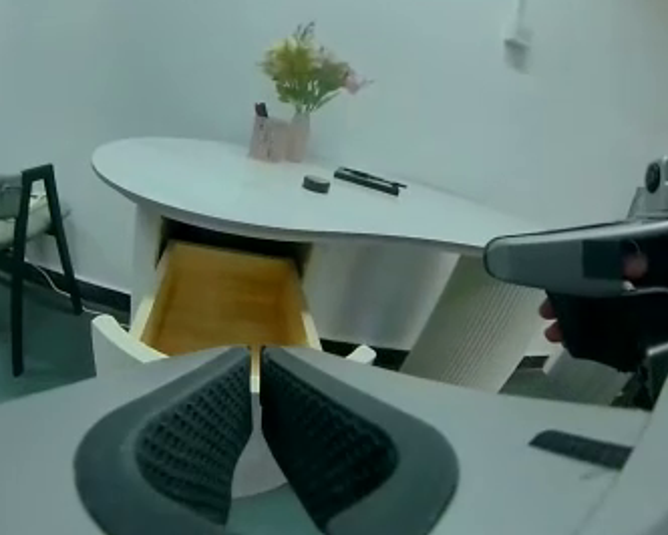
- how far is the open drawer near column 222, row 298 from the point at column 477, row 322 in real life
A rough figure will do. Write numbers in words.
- sixty-five centimetres
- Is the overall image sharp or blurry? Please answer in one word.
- Blurry
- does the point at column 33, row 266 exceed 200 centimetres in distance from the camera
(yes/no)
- no
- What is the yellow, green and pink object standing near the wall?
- A bunch of flowers
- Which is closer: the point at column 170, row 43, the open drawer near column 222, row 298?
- the open drawer near column 222, row 298
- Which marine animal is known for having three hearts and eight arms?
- The octopus
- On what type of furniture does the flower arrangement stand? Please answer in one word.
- Desk
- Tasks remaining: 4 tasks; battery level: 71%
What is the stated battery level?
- The stated battery level is 71%.
